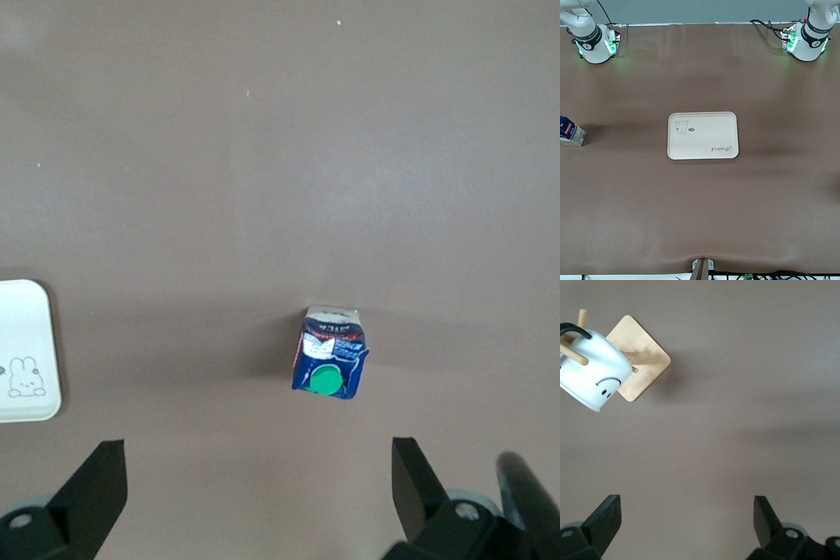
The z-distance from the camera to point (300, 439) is 68.7 cm.
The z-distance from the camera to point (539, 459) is 66.3 cm.
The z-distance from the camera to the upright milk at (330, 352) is 46.5 cm.
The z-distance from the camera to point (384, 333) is 66.0 cm.
